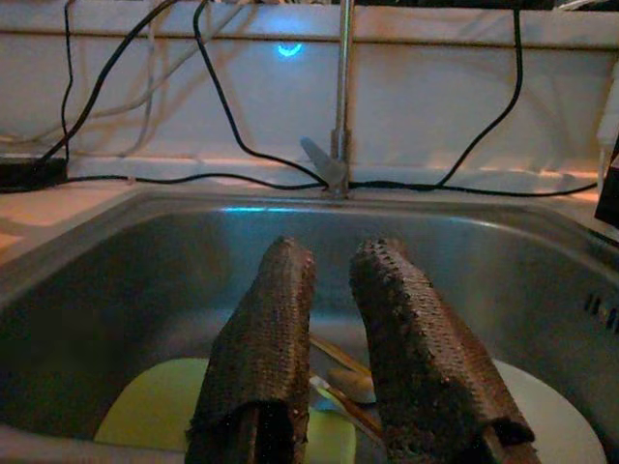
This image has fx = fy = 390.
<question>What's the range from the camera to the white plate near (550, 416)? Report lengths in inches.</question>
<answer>13.4 in</answer>
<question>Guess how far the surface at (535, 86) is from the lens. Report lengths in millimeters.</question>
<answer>514 mm</answer>
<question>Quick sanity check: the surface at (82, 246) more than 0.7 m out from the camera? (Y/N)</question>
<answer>N</answer>
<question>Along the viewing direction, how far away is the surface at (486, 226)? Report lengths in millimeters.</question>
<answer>454 mm</answer>
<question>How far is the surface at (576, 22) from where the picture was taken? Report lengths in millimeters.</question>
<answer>466 mm</answer>
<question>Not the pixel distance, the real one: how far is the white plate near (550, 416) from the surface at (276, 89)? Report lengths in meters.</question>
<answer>0.478 m</answer>
